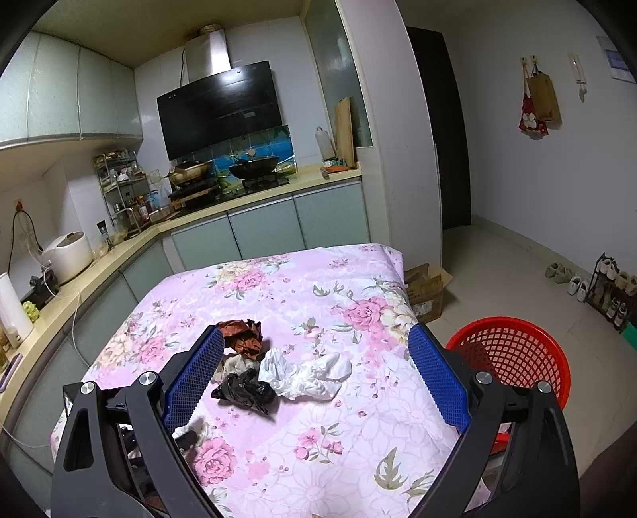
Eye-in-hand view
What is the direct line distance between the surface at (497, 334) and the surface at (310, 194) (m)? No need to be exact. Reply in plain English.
I'd say 1.1 m.

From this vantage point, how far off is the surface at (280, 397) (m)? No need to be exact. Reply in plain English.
The depth is 0.3 m.

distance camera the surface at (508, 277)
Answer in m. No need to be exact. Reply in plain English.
Maybe 1.3 m.

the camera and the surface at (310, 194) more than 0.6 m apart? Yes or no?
Yes

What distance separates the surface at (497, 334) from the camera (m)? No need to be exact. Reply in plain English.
Roughly 0.3 m.

